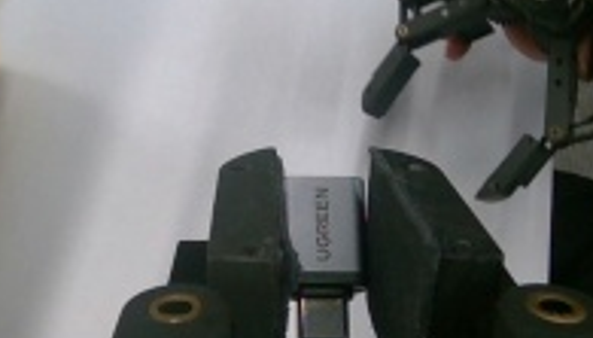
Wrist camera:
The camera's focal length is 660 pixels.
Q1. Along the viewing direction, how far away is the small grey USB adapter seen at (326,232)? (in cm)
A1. 10.2 cm

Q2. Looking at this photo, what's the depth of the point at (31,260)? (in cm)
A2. 34.5 cm

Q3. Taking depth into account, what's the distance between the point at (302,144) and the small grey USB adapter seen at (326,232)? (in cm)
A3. 30.1 cm

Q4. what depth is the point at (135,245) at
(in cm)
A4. 36.0 cm

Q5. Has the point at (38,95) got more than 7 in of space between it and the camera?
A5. Yes

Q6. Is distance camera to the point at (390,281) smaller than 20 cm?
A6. Yes

